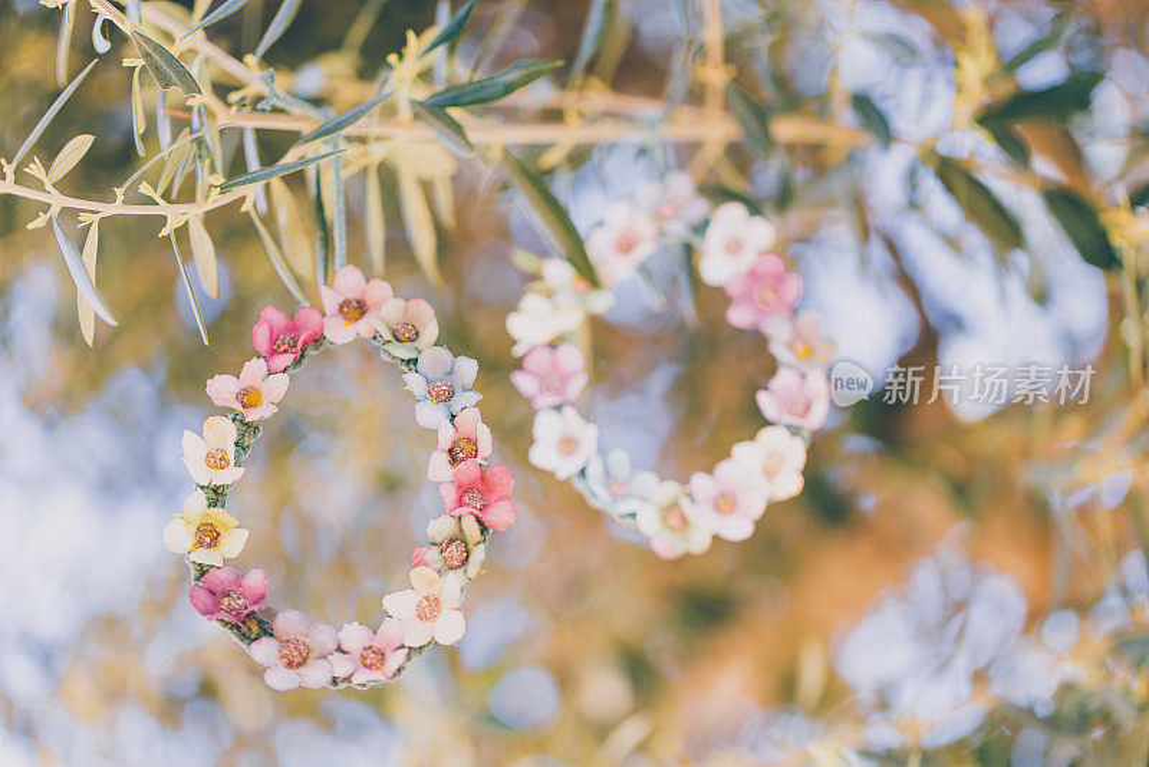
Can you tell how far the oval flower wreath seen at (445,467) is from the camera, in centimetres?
Its depth is about 16.5 cm.
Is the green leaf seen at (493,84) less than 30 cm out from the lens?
Yes.
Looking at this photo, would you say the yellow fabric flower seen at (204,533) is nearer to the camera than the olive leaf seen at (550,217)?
Yes.
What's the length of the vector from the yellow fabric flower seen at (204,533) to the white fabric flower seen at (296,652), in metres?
approx 0.026 m
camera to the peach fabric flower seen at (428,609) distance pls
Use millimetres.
164 mm or so.
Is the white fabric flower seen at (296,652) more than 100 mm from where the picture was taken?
Yes.
